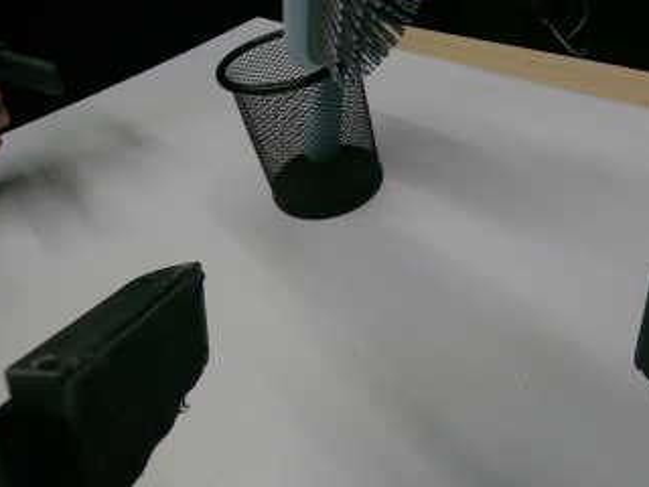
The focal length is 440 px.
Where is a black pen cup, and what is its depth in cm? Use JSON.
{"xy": [303, 108], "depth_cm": 24.7}
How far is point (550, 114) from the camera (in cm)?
34.1
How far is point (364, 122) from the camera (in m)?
0.282
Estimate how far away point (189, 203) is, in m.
0.344
